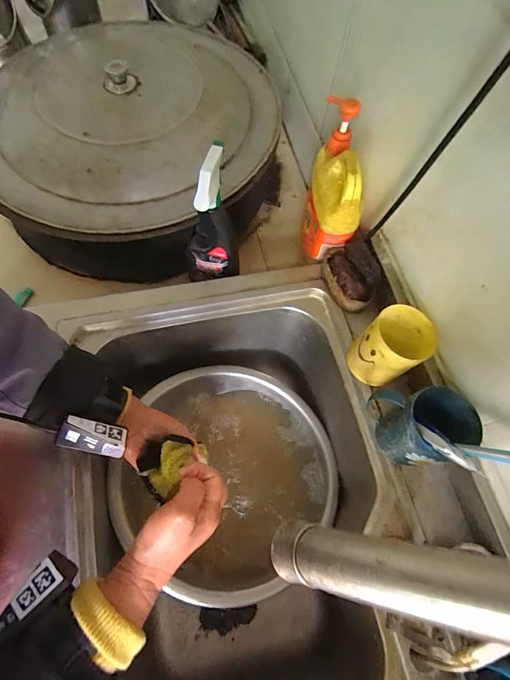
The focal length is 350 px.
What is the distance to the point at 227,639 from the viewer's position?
1.703 feet

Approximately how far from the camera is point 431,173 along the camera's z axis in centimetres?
43.9

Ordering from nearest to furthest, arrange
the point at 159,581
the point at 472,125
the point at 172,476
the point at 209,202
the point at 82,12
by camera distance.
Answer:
the point at 159,581 < the point at 172,476 < the point at 472,125 < the point at 209,202 < the point at 82,12

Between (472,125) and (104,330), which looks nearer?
(472,125)

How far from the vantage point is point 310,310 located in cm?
57.4

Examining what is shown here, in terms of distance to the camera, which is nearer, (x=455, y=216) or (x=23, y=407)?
(x=23, y=407)

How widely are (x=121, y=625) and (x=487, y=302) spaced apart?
0.45 m

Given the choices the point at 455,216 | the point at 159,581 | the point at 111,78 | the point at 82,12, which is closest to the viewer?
the point at 159,581

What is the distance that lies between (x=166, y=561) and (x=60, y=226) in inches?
22.29

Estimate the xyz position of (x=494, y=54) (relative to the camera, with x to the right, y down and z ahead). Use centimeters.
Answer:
(21.0, -24.9, 35.5)

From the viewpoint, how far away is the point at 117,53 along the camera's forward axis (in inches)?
31.42

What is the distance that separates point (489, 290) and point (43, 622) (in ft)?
1.67

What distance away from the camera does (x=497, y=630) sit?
96 mm

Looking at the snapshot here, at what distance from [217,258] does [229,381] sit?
0.21 m

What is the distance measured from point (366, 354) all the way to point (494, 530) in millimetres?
246

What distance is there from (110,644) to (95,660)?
0.045ft

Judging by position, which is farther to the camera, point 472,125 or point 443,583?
point 472,125

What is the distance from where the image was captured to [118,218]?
0.61m

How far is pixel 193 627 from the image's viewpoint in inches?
20.57

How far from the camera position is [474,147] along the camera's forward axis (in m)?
0.37

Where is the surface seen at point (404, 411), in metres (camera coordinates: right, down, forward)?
(0.172, 0.086, 0.411)

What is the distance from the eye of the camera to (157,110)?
0.70 m

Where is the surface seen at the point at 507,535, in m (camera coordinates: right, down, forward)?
(0.276, 0.218, 0.381)
